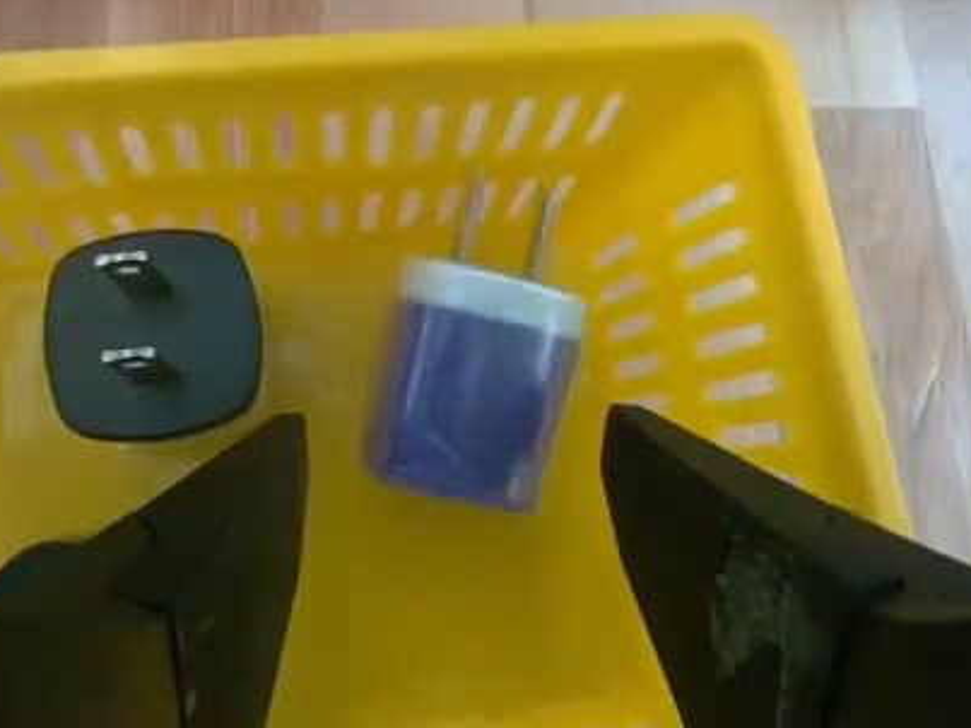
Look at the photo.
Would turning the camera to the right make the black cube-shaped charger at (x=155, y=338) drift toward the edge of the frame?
yes
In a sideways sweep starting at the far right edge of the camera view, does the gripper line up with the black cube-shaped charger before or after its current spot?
after
